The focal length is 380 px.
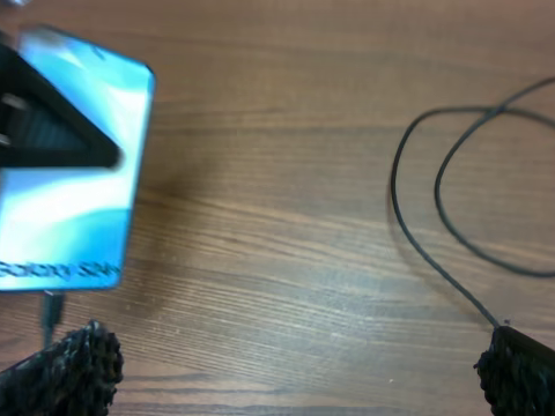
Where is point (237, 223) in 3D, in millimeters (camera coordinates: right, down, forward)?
(-39, 16, 384)

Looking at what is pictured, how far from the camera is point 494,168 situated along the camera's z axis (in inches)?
14.67

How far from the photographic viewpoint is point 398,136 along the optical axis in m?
0.40

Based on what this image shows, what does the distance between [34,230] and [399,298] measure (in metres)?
0.29

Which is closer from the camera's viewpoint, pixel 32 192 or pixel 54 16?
pixel 32 192

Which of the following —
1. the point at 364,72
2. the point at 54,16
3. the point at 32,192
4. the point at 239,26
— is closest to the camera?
the point at 32,192

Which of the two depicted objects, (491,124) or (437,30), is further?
(437,30)

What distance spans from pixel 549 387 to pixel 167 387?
0.33 metres

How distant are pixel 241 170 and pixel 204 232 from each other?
0.08 m

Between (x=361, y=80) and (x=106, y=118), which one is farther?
(x=361, y=80)

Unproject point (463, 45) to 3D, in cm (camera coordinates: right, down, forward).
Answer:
(22.4, -19.6, 43.2)

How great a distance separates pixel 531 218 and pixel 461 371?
164 mm

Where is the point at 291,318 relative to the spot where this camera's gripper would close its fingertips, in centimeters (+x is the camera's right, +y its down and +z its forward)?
(0.6, 6.7, 25.0)

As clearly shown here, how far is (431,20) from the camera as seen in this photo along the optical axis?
45.1cm

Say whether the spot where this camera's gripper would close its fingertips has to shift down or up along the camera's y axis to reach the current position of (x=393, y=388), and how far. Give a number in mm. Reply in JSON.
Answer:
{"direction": "down", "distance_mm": 121}

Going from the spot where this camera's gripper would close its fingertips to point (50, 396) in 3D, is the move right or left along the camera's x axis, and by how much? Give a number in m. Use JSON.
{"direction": "left", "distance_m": 0.050}

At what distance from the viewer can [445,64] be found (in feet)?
1.40

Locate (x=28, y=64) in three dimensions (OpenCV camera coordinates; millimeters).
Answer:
(-123, -71, 194)

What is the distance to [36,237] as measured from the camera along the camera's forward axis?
9.26 inches

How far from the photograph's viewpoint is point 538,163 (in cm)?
36.9

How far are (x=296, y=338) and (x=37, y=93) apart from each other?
0.26 meters

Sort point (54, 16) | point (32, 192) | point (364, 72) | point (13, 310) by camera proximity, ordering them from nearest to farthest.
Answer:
1. point (32, 192)
2. point (13, 310)
3. point (364, 72)
4. point (54, 16)

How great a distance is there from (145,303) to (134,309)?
1.1 centimetres

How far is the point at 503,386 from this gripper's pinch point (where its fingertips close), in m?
0.05

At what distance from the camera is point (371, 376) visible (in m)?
0.32

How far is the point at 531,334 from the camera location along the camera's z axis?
0.31 metres

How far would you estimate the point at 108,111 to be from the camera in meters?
0.25
